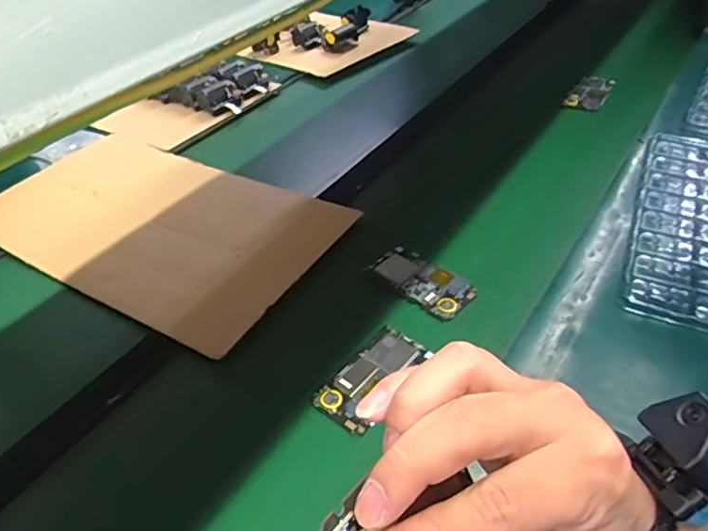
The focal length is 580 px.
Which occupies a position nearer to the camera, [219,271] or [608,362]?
[608,362]

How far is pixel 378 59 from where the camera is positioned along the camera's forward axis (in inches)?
48.42

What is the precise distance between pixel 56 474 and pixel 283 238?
1.186ft

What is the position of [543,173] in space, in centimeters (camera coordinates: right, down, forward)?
(30.0, -14.6, 93.7)

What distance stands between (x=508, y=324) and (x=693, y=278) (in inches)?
8.97

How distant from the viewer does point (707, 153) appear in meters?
0.850

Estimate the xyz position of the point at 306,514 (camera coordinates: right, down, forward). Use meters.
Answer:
(-0.041, 0.213, 0.494)

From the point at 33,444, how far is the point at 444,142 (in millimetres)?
743

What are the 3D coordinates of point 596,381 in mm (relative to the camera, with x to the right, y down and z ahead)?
(233, 112, 570)

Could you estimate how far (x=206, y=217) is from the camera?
79.5 centimetres

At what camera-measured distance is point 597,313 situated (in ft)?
2.078

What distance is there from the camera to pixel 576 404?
0.772 ft

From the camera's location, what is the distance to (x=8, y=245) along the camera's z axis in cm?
77.1

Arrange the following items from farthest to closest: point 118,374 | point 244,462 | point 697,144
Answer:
point 697,144 > point 118,374 > point 244,462

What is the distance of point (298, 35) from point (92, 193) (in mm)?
631

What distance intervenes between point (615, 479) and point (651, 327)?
1.511ft

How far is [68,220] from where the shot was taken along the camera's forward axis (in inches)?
32.33

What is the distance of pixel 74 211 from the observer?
0.842m

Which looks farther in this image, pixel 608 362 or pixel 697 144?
pixel 697 144

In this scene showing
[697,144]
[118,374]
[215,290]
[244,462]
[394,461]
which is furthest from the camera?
[697,144]

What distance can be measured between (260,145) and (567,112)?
1.748 feet

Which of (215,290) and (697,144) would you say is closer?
(215,290)

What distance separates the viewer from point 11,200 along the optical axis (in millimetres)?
845
